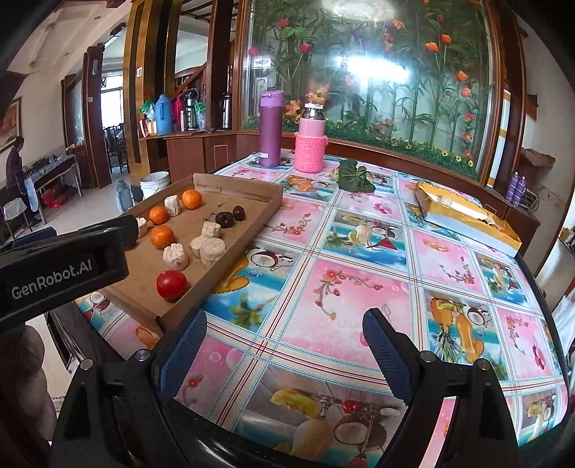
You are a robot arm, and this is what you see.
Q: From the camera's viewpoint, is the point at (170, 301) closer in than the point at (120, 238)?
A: No
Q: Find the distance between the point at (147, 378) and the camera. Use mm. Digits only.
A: 55
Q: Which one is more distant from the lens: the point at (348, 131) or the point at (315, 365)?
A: point at (348, 131)
